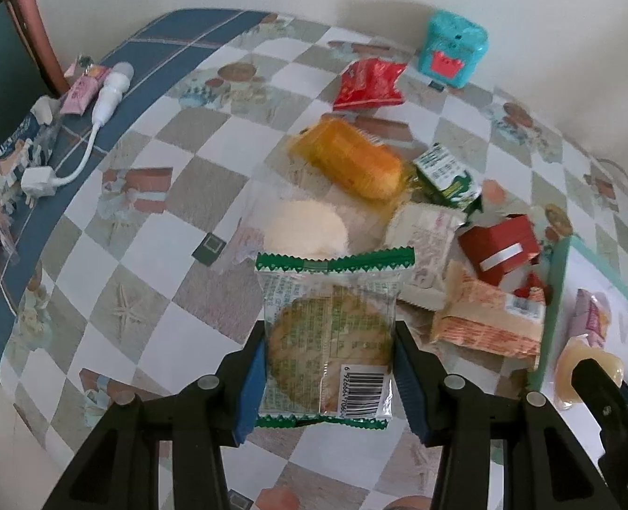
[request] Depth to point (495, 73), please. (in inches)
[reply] About 11.9 inches from the camera.
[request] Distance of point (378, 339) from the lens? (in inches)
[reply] Estimated at 4.0 inches.
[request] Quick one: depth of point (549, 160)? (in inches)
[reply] 10.9 inches.
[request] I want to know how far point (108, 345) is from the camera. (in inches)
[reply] Around 7.2 inches.
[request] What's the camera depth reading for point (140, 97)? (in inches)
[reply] 11.1 inches or so.
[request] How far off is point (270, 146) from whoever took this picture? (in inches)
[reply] I'd estimate 10.0 inches.
